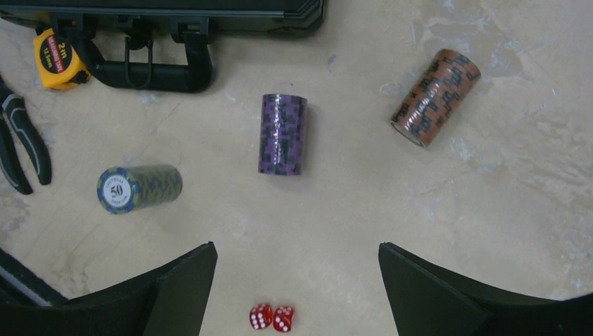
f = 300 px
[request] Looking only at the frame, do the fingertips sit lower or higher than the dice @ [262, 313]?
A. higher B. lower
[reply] A
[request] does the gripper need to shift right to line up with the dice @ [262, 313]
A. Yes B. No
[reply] B
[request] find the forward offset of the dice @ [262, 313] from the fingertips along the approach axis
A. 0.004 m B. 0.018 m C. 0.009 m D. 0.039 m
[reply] D
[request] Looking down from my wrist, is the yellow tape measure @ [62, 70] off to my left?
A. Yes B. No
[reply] A
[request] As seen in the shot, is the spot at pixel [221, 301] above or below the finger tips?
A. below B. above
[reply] A
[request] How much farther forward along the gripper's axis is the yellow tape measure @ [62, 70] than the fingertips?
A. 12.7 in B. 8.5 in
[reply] B
